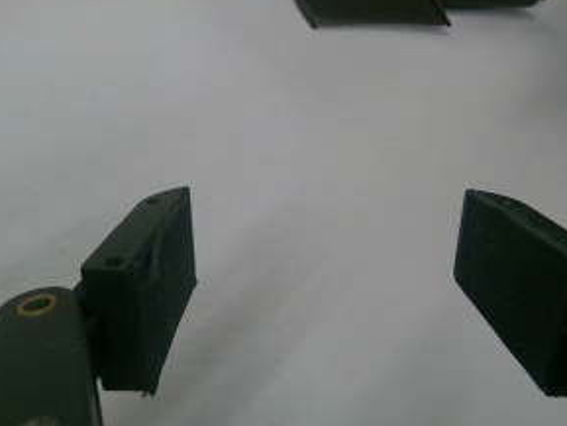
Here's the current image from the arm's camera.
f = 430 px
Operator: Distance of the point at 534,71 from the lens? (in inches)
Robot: Along the camera's viewing axis, the point at 534,71 is 11.7 inches out.
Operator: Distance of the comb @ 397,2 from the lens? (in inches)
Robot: Along the camera's viewing axis, the comb @ 397,2 is 11.3 inches out.
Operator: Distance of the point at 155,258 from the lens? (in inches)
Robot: Along the camera's viewing axis, the point at 155,258 is 3.0 inches out.
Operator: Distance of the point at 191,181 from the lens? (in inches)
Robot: Along the camera's viewing axis, the point at 191,181 is 6.7 inches out.
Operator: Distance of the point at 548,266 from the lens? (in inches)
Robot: Along the camera's viewing axis, the point at 548,266 is 3.0 inches out.
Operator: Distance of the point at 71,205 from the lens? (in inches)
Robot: Along the camera's viewing axis, the point at 71,205 is 6.0 inches out.
